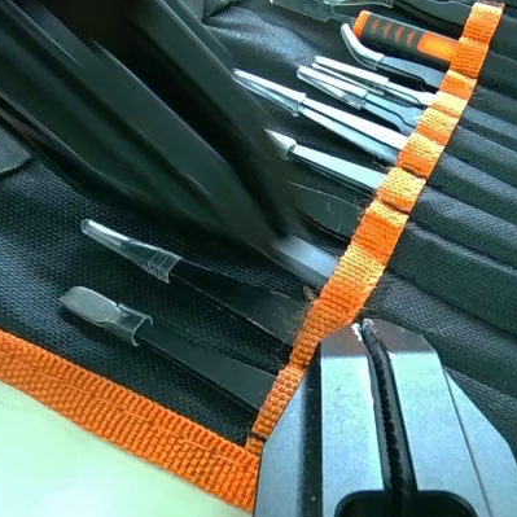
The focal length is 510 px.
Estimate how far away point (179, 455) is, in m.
0.092
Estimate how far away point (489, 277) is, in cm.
11.7
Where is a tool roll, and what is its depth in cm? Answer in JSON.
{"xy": [513, 236], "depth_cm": 12.4}
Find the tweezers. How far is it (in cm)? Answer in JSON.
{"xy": [242, 384], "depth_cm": 10.0}
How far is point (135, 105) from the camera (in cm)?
8.5
